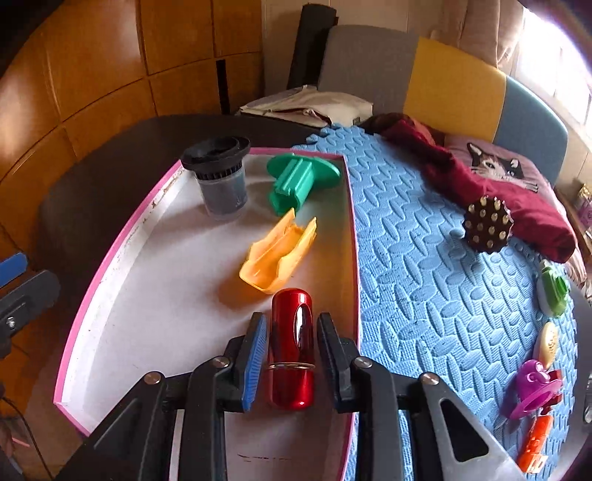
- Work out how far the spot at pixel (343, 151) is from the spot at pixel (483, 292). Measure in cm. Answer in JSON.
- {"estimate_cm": 25.6}
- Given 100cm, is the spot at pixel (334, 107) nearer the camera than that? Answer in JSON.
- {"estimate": true}
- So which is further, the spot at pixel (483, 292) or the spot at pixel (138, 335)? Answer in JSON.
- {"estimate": "spot at pixel (483, 292)"}
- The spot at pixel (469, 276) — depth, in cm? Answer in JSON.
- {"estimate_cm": 17.2}
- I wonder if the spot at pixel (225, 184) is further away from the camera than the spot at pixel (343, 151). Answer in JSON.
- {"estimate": false}
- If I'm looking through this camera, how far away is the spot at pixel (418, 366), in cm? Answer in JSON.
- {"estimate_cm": 12.7}
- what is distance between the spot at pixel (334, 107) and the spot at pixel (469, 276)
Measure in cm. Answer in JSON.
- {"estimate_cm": 51.0}
